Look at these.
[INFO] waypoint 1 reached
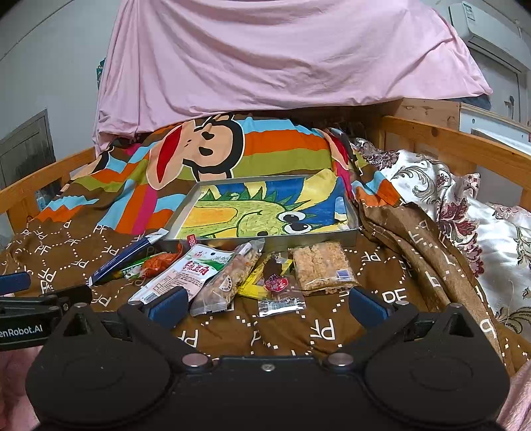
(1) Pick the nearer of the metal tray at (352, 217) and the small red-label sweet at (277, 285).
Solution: Should be the small red-label sweet.
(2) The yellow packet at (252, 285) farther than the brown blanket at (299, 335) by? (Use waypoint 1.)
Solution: 74 millimetres, approximately.
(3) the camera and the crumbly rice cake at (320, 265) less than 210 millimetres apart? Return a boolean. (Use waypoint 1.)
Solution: false
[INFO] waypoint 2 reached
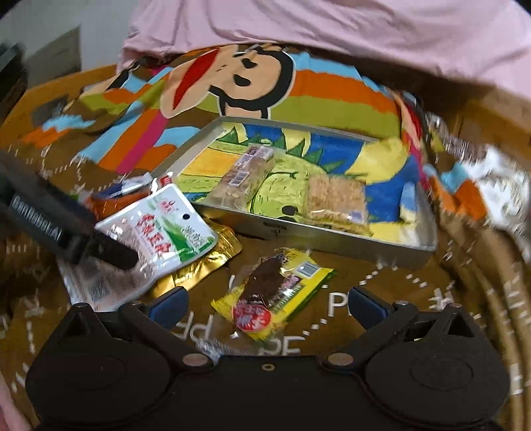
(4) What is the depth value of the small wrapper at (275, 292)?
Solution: It's roughly 189 millimetres from the lens.
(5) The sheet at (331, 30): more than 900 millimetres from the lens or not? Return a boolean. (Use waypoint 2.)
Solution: false
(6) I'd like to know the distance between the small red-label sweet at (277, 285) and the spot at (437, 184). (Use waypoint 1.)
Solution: About 349 millimetres.
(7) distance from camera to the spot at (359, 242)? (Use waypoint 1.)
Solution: Estimated at 397 millimetres.
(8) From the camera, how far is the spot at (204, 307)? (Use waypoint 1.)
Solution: That's 276 millimetres.
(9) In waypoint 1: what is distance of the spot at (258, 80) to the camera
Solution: The spot at (258, 80) sits about 733 millimetres away.
